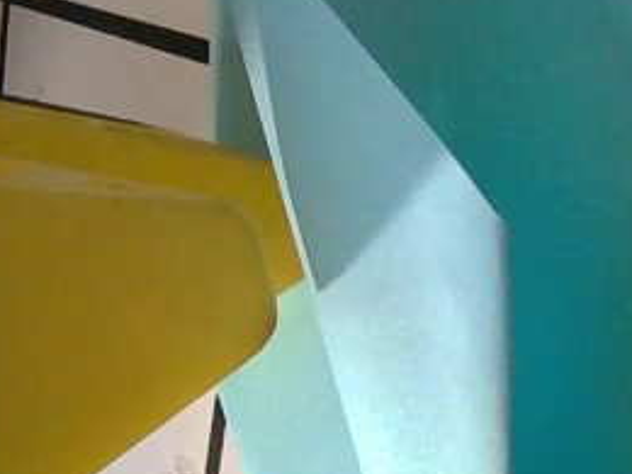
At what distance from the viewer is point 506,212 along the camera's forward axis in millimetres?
107

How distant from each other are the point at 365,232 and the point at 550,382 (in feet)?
0.109

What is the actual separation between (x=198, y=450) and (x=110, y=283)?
8.3 cm

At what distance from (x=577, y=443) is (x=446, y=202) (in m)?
0.032

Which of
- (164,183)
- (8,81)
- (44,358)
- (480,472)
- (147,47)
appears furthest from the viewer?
(8,81)

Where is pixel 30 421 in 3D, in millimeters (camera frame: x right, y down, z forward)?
(-24, 16, 87)

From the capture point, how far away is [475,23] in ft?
0.362

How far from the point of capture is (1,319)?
8.6cm

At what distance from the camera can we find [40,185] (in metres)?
0.091

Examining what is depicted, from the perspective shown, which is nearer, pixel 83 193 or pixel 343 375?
pixel 83 193

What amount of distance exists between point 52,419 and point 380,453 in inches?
1.96

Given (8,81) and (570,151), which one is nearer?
(570,151)

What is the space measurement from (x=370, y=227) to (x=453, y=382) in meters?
0.023

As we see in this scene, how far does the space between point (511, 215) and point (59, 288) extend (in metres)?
0.048

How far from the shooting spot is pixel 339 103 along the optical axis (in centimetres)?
12.8

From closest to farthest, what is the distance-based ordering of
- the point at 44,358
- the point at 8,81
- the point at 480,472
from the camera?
the point at 44,358
the point at 480,472
the point at 8,81

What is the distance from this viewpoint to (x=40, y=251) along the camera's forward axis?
0.289ft

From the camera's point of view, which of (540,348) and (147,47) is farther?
(147,47)

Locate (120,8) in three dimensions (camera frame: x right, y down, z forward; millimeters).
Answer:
(-35, -41, 185)

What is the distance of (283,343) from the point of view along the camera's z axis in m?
0.147

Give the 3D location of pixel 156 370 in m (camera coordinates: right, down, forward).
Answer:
(-0.015, 0.013, 0.095)

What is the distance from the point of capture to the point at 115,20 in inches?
7.32

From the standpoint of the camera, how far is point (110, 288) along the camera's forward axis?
9.2 centimetres
